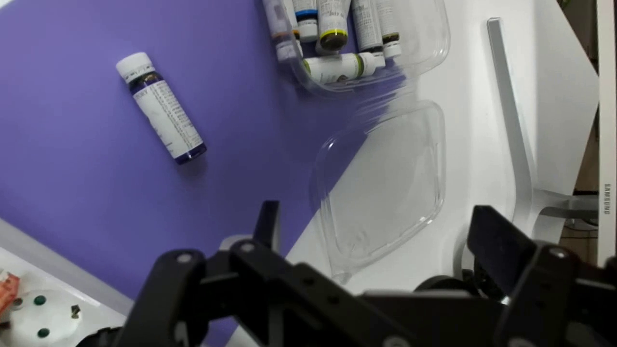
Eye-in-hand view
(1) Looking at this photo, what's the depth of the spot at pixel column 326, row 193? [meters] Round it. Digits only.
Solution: 0.34
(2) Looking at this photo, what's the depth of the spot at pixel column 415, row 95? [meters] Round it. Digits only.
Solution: 0.41
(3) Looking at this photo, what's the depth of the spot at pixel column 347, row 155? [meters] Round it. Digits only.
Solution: 0.35
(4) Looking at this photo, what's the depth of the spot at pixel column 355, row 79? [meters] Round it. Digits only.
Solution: 0.34
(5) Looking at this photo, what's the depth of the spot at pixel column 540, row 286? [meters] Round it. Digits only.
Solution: 0.09
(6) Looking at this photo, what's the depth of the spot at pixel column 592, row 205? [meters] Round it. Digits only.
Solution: 0.53
